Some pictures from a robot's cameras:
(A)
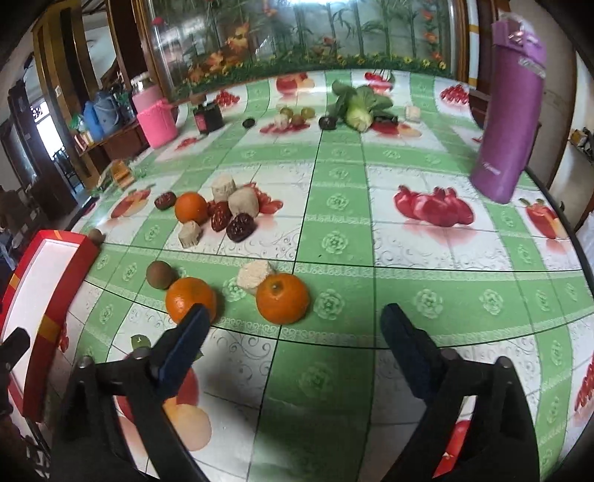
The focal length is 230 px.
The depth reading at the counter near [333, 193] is 21.4 centimetres.
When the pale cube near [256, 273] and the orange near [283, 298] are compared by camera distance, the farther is the pale cube.
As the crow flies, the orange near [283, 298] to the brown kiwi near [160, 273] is 10.3 centimetres.
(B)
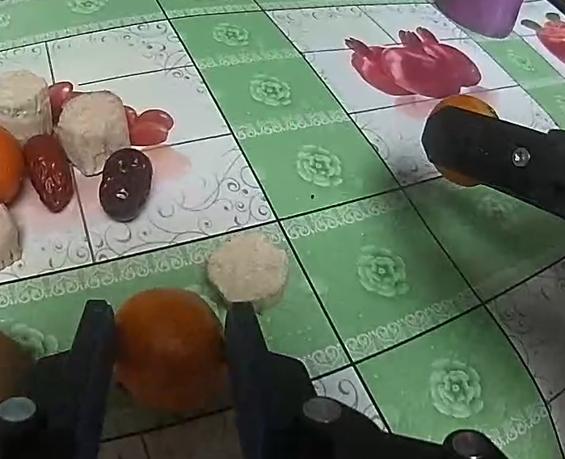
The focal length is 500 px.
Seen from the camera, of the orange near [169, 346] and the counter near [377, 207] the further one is the counter.
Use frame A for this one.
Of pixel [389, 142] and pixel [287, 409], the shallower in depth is pixel [287, 409].
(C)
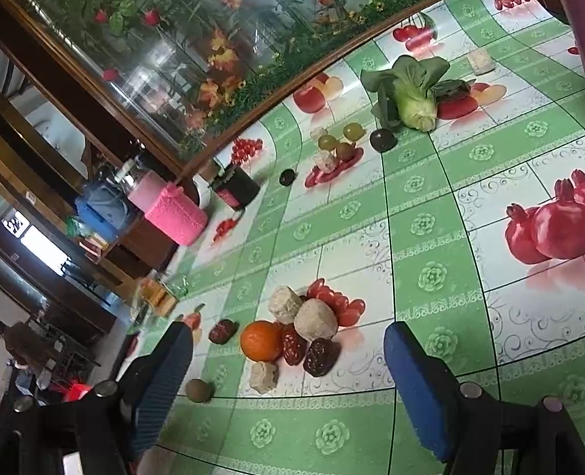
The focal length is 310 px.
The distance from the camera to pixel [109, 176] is 155.3 centimetres.
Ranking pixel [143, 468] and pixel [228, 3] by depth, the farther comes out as pixel [228, 3].
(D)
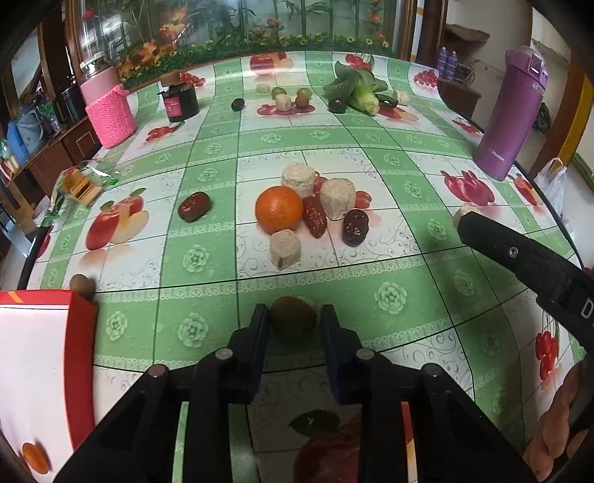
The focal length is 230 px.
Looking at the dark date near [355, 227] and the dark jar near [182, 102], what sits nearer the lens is the dark date.
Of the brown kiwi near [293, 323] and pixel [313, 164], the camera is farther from pixel [313, 164].
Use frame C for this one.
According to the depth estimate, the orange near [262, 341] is 21.6 centimetres from the camera.
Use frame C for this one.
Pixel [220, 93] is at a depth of 122.4 centimetres.
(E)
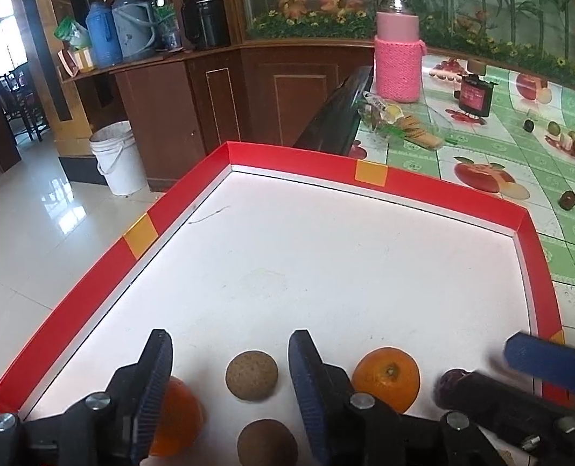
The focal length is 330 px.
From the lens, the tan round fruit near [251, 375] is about 12.8 centimetres away.
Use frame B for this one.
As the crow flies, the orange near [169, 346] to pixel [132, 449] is 3.6 centimetres.
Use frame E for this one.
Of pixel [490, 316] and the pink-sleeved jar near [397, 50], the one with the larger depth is the pink-sleeved jar near [397, 50].
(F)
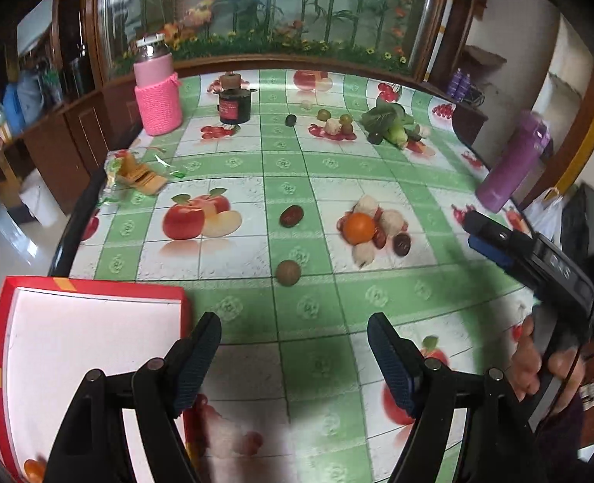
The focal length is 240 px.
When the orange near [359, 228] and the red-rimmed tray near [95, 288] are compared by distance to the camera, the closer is the red-rimmed tray.
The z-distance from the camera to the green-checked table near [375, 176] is 32.5 centimetres.
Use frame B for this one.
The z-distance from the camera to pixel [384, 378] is 15.2 centimetres.
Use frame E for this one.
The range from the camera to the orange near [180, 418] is 10.5 centimetres.
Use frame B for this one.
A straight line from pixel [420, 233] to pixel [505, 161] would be 7.0 centimetres long.
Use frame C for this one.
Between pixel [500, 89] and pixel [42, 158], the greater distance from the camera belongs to pixel [42, 158].
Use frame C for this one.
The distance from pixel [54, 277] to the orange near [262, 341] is 391.2 centimetres.
